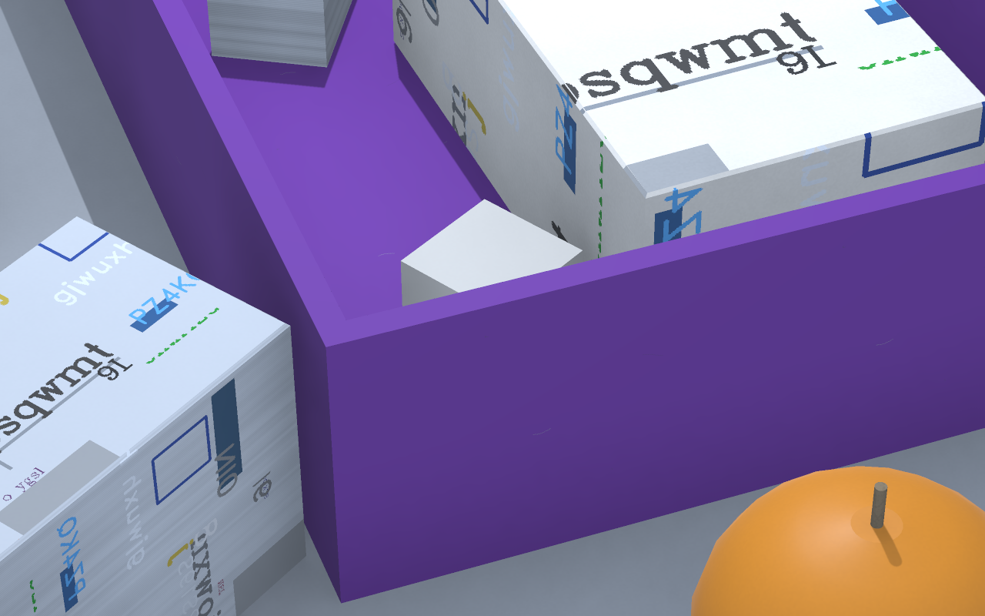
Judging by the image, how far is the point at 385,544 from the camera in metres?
0.633

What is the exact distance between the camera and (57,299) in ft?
2.004

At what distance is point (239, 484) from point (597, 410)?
7.9 centimetres

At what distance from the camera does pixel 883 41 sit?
0.688m

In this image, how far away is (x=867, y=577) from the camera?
1.825 feet

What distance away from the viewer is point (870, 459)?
0.673 metres

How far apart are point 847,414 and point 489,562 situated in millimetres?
89

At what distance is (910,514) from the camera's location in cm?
56.7

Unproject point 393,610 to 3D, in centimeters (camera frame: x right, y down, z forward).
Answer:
(-2.2, 6.6, 63.8)

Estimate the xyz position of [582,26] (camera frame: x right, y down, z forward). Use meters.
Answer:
(0.021, -0.067, 0.694)

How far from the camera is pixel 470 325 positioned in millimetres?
601

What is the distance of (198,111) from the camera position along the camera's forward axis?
66.2cm

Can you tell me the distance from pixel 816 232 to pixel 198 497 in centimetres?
14.3

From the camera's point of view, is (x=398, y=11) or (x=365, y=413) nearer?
(x=365, y=413)

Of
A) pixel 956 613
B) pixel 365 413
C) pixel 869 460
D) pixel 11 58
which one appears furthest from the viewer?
pixel 11 58

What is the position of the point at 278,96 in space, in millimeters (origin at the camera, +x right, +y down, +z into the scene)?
(-57, -56, 777)

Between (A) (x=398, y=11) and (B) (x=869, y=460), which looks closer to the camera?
(B) (x=869, y=460)

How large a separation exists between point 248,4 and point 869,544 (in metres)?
0.287

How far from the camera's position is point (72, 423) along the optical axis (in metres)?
0.582

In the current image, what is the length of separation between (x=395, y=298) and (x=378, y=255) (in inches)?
0.68

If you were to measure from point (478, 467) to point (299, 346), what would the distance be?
1.87 inches

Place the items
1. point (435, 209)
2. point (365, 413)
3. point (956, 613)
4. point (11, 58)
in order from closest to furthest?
point (956, 613)
point (365, 413)
point (435, 209)
point (11, 58)

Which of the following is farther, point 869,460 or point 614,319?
point 869,460
